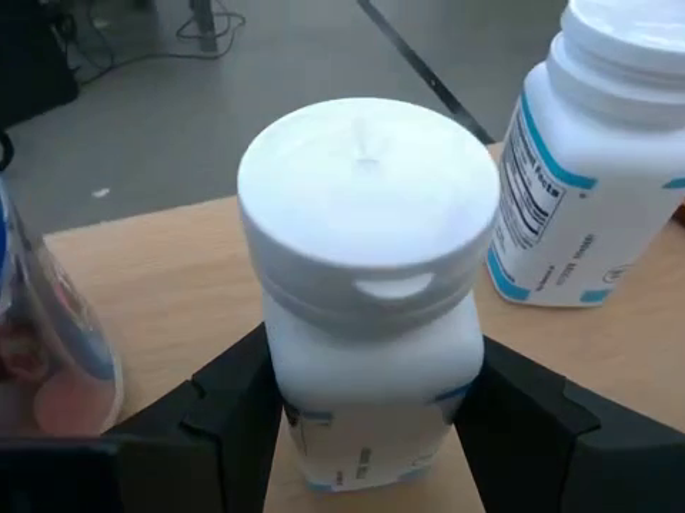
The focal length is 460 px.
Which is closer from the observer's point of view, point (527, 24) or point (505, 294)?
point (505, 294)

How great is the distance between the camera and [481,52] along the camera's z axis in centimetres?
236.3

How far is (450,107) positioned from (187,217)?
80.18 inches

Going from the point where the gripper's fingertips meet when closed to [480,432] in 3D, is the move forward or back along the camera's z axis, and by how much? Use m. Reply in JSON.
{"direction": "back", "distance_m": 0.023}

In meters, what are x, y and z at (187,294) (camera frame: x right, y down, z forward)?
(-0.053, 0.013, 0.156)

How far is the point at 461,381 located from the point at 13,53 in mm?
2128

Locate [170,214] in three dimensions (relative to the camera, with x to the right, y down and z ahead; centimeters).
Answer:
(-6.9, -1.7, 18.2)

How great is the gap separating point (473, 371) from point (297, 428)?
0.117 ft

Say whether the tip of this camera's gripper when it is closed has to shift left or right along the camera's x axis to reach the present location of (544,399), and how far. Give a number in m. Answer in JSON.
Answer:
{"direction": "right", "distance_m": 0.023}

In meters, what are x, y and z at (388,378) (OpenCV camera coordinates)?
(0.008, 0.020, 0.078)

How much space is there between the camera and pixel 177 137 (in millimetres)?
1804

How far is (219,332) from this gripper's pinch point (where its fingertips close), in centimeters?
5.9

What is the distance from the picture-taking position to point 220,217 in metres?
0.182

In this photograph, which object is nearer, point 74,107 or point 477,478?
point 477,478

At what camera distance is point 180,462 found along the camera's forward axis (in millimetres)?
46

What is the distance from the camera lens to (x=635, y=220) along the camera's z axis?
118 mm

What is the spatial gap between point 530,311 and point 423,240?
10.4 centimetres

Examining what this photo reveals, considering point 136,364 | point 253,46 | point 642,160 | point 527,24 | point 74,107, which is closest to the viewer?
point 642,160

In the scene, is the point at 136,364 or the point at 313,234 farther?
the point at 136,364

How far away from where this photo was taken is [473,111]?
2.030 m

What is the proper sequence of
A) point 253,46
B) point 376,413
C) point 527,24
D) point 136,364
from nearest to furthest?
1. point 376,413
2. point 136,364
3. point 253,46
4. point 527,24

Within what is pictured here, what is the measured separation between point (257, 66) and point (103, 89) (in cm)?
69.5

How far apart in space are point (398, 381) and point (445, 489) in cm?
5.7

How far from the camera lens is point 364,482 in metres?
0.112

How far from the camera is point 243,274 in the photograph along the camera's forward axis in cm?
16.2

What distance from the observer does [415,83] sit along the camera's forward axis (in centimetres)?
214.6

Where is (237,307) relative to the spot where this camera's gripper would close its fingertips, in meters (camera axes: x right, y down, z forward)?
(-0.041, -0.002, 0.044)
